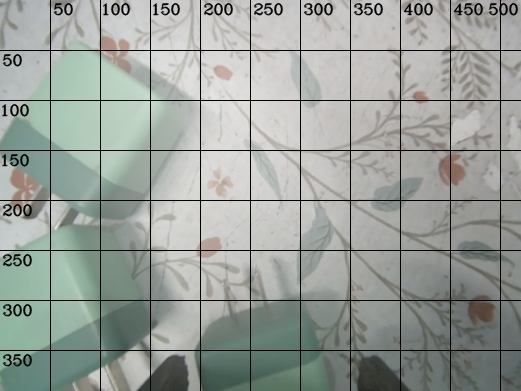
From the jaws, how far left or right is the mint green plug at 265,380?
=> Left: 0.2 inches.
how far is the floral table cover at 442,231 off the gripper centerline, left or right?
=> Right: 2.8 inches.
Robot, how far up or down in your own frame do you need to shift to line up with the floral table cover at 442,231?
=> Up: 1.2 inches.
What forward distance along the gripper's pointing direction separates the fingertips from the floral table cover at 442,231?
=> 1.6 inches.
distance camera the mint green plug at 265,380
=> 3.4 inches.
